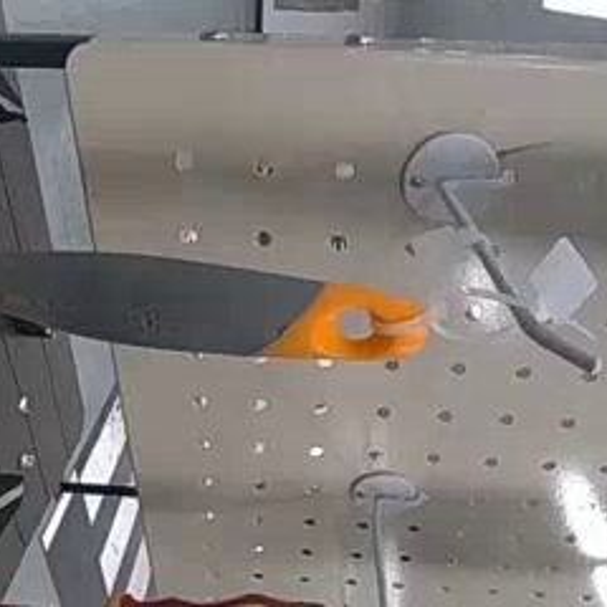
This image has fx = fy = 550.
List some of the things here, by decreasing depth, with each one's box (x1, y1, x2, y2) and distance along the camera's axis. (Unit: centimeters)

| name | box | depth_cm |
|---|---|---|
| metal pegboard hook | [349, 470, 427, 607] | 28.8 |
| metal pegboard hook | [402, 132, 602, 377] | 19.3 |

